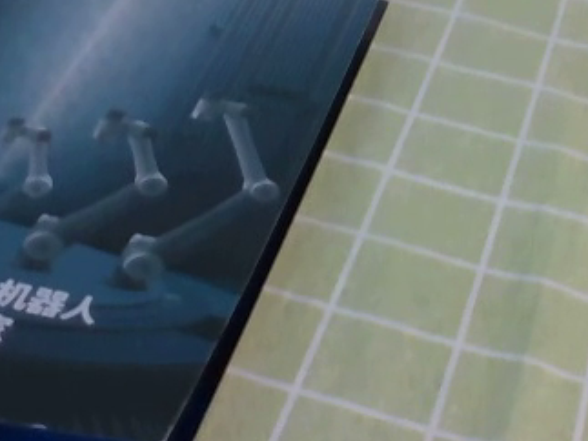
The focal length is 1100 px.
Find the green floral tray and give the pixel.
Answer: I can't answer that: there isn't a green floral tray in the photo.
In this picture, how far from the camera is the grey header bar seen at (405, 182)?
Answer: I can't find the grey header bar in this picture.
Let me know the depth of the point at (272, 272).
Answer: 0.408 metres.
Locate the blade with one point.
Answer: I can't spot any blade.
Point to the checked cloth.
Answer: (556, 296)
